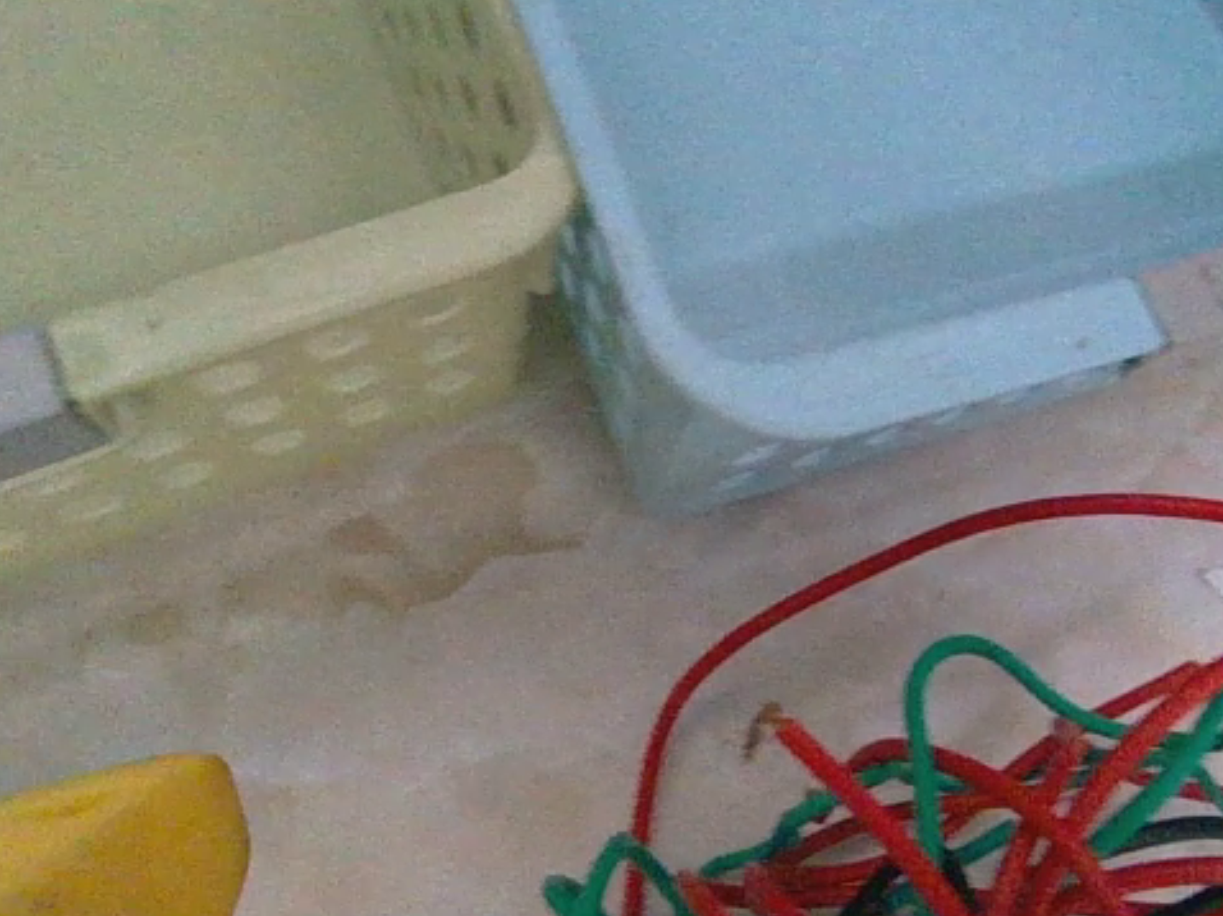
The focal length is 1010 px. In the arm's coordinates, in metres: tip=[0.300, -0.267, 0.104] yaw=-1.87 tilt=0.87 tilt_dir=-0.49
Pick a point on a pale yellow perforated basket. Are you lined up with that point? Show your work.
Pale yellow perforated basket: at (257, 175)
Going straight down, the gripper lands at: (629, 835)
Error right in the image ≈ -0.082 m
Error up in the image ≈ 0.124 m
Image right, in the arm's axes = (cos(yaw), sin(yaw)) = (cos(-1.87), sin(-1.87)) = (-0.295, -0.956)
Image up, in the arm's axes = (-sin(yaw), cos(yaw)) = (0.956, -0.295)
Move = error right × image right + error up × image up = -0.082 × (-0.295, -0.956) + 0.124 × (0.956, -0.295) = (0.143, 0.042) m
Goal = tip + move = (0.300, -0.267) + (0.143, 0.042) = (0.443, -0.225) m
Distance to move = √(0.143² + 0.042²) = 0.149 m
Lined up (within 0.02 m)? 0.149 ≥ 0.02, so no
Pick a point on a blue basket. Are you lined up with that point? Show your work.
Blue basket: at (907, 90)
Going straight down, the gripper lands at: (629, 835)
Error right in the image ≈ 0.058 m
Error up in the image ≈ 0.167 m
Image right, in the arm's axes = (cos(yaw), sin(yaw)) = (cos(-1.87), sin(-1.87)) = (-0.295, -0.956)
Image up, in the arm's axes = (-sin(yaw), cos(yaw)) = (0.956, -0.295)
Move = error right × image right + error up × image up = 0.058 × (-0.295, -0.956) + 0.167 × (0.956, -0.295) = (0.143, -0.105) m
Goal = tip + move = (0.300, -0.267) + (0.143, -0.105) = (0.443, -0.372) m
Distance to move = √(0.143² + (-0.105)²) = 0.177 m
Lined up (within 0.02 m)? 0.177 ≥ 0.02, so no
